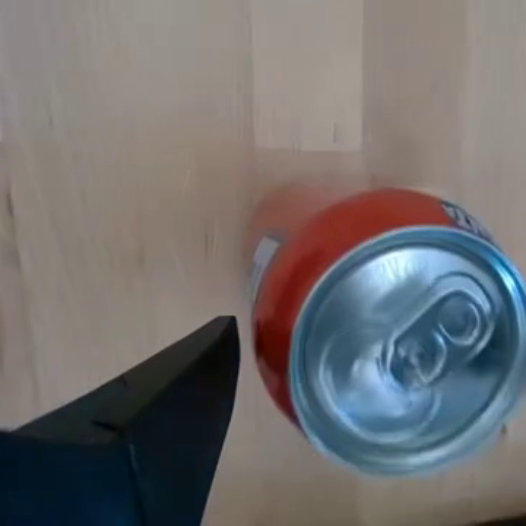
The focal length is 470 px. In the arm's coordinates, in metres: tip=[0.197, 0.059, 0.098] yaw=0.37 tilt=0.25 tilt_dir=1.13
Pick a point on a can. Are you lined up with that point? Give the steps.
Can: at (389, 335)
Spot straight below the gripper: (378, 343)
Offset right in the picture ≈ -0.006 m (measured in the arm's xy plane; from this camera angle, the point appears right of the landing spot)
Offset up in the picture ≈ 0.012 m
Picture right, in the arm's axes = (cos(yaw), sin(yaw)) = (cos(0.37), sin(0.37)) = (0.932, 0.362)
Picture up, in the arm's axes = (-sin(yaw), cos(yaw)) = (-0.362, 0.932)
Move = offset right × picture right + offset up × picture up = -0.006 × (0.932, 0.362) + 0.012 × (-0.362, 0.932) = (-0.010, 0.009) m
Target = tip + move = (0.197, 0.059) + (-0.010, 0.009) = (0.187, 0.068) m
Length of the move = √((-0.010)² + 0.009²) = 0.013 m
Lined up (within 0.02 m)? 0.013 < 0.02, so yes
